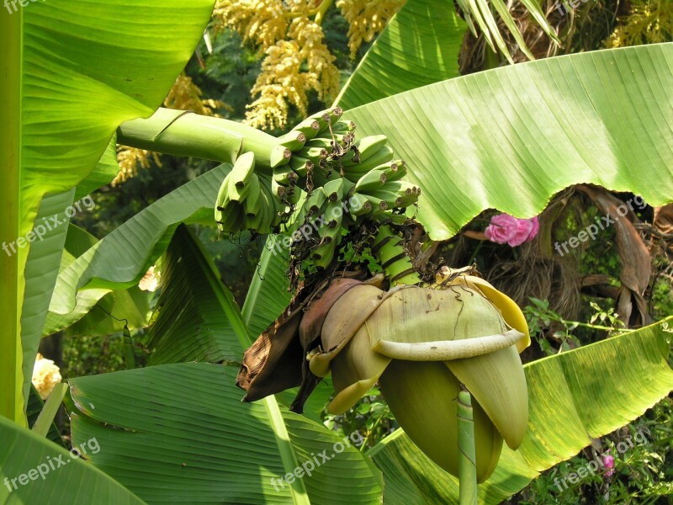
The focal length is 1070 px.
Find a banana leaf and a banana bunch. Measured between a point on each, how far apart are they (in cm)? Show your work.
Banana leaf: at (135, 242), depth ≈ 169.1 cm
Banana bunch: at (328, 151), depth ≈ 122.0 cm
Offset in the image plane ≈ 32.4 cm
Depth offset = 169.1 - 122.0 = 47.1 cm
Total distance = √(offset in the image plane² + depth offset²) = √(32.4² + 47.1²) = 57.2 cm
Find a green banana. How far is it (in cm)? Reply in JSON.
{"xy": [364, 149], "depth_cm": 122.2}
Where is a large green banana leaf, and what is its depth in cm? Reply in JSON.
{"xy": [42, 275], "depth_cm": 131.5}
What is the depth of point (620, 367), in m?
1.933
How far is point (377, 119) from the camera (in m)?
1.682
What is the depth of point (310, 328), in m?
1.135
